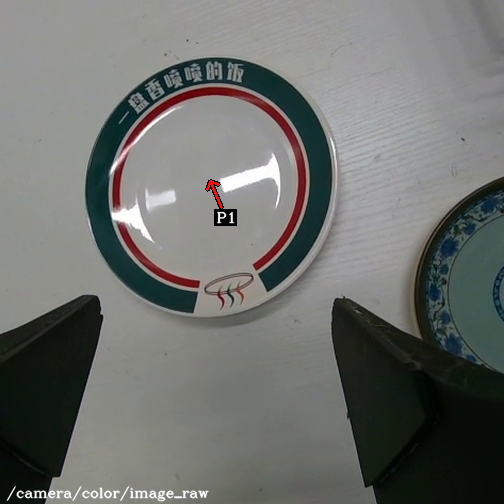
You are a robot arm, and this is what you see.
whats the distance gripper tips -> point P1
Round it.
About 17 cm.
